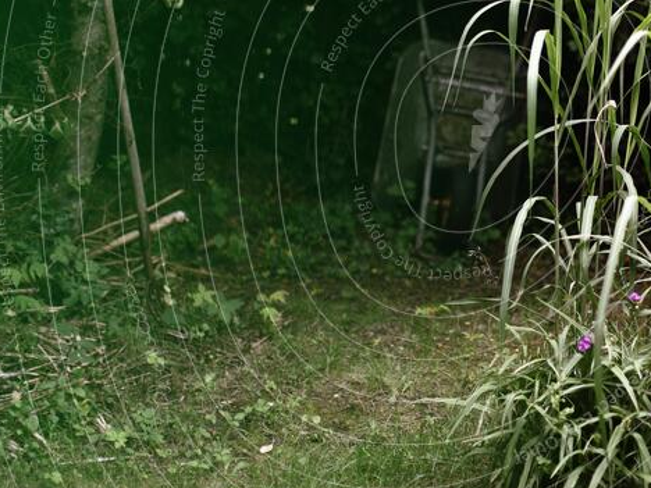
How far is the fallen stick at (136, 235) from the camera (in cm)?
301.0
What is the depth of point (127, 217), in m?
2.969
